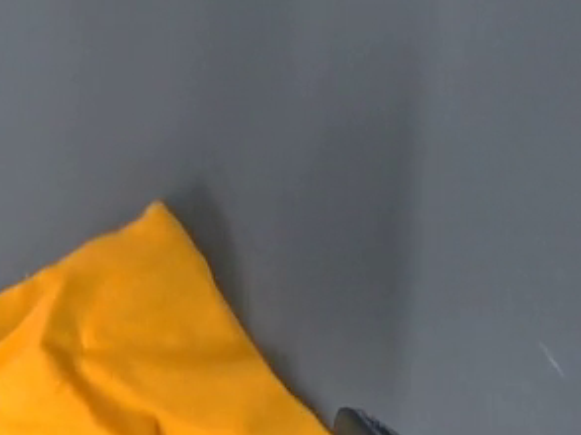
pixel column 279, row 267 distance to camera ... 19.3 cm
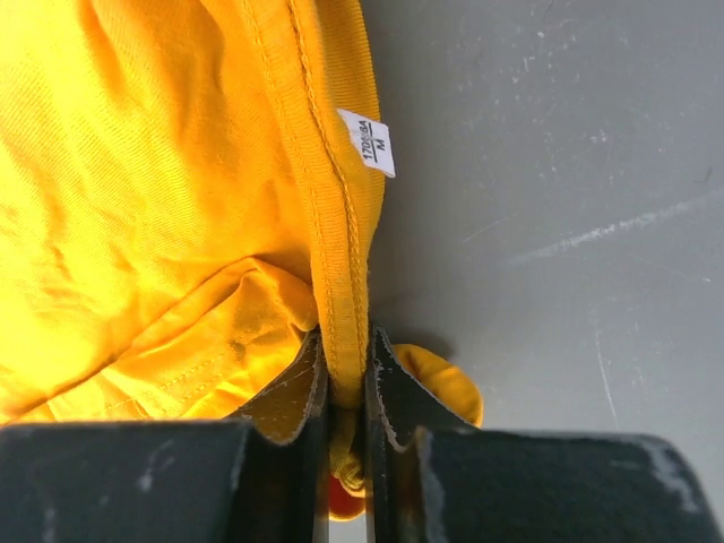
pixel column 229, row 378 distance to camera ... 15.1 cm
